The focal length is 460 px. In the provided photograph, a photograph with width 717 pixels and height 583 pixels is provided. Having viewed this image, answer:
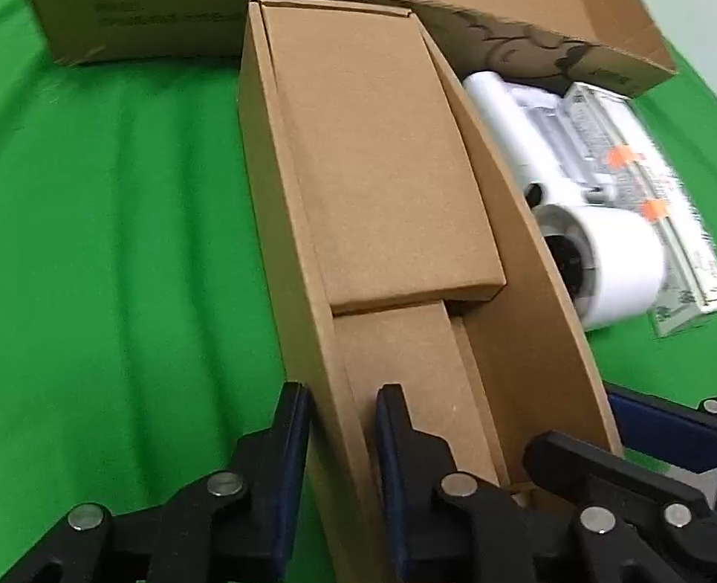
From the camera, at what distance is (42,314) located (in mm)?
146

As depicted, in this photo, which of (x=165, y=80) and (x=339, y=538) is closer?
(x=339, y=538)

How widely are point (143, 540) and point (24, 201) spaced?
170 millimetres

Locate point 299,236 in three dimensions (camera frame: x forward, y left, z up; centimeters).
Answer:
(12.8, 1.7, 1.6)

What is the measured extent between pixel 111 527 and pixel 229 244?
5.18 inches

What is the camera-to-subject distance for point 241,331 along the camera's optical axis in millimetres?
167

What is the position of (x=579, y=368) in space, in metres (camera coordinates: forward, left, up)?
(0.132, -0.071, -0.025)

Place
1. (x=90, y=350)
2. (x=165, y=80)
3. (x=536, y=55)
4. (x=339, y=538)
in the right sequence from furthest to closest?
1. (x=536, y=55)
2. (x=165, y=80)
3. (x=90, y=350)
4. (x=339, y=538)

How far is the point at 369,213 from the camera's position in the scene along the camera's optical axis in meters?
0.15

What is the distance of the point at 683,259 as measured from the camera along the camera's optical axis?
20.4 cm

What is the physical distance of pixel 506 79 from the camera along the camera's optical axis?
0.898ft

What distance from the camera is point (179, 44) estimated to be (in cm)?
20.3

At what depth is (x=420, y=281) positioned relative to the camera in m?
0.15

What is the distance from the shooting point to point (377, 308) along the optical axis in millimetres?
151

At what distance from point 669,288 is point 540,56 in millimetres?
163

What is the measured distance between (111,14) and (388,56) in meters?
0.14

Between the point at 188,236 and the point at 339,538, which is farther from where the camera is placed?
the point at 188,236

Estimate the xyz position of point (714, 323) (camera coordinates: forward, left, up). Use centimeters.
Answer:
(24.7, -24.8, -2.5)

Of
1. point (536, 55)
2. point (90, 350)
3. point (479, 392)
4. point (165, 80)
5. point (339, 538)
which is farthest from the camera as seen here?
point (536, 55)

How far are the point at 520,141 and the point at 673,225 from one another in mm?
106

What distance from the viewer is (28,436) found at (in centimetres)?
12.6

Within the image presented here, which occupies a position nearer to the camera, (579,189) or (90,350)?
(90,350)

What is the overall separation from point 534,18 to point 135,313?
35.7cm
